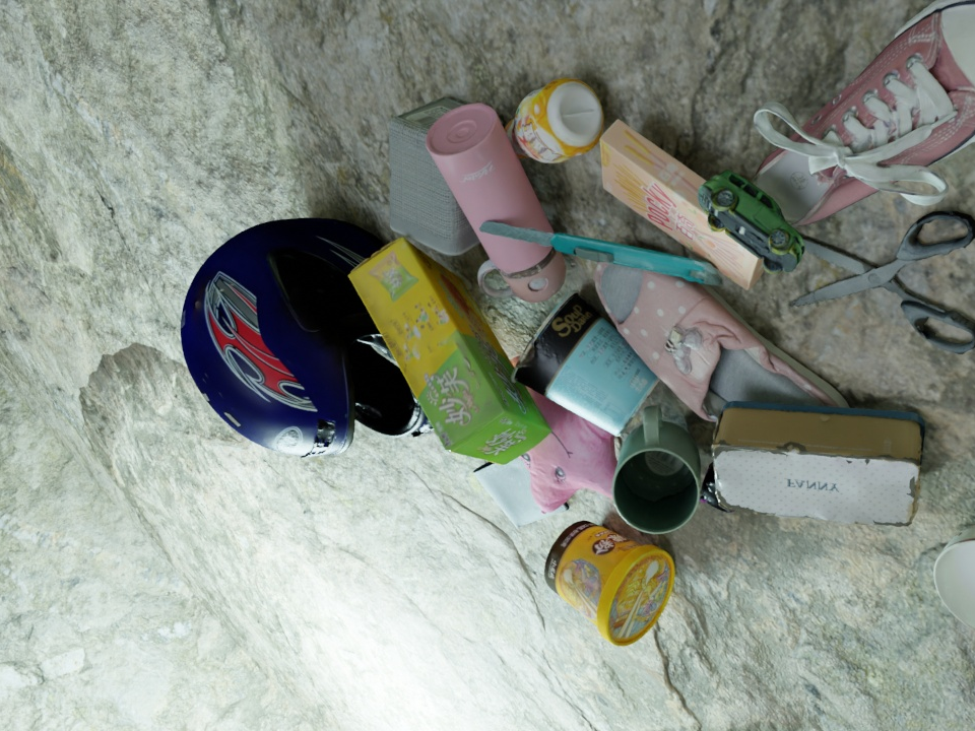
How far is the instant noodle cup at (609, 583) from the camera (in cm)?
107.9
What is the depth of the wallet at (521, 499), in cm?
117.4
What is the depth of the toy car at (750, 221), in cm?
67.5
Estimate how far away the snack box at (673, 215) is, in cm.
75.2
